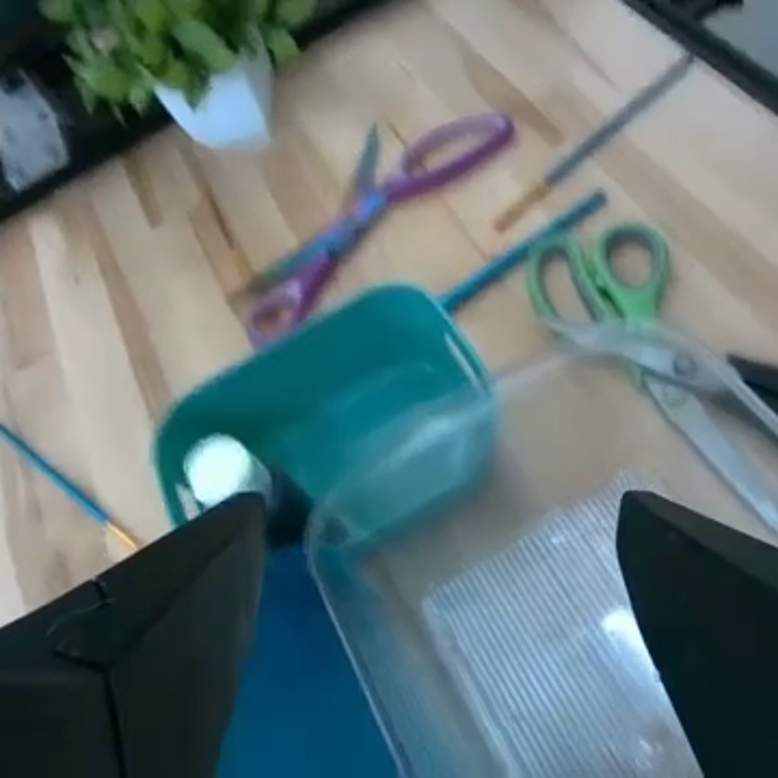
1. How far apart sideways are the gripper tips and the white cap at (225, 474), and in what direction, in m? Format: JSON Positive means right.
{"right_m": -0.070}
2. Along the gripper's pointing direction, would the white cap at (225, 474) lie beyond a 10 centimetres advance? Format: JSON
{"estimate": true}
